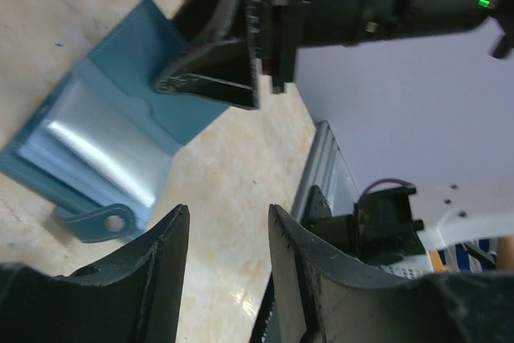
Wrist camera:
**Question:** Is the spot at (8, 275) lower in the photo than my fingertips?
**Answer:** Yes

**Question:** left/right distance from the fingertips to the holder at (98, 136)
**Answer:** 0.086 meters left

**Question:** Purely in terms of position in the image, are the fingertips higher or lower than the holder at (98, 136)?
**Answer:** Lower

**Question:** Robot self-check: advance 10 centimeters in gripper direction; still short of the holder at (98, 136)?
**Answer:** No

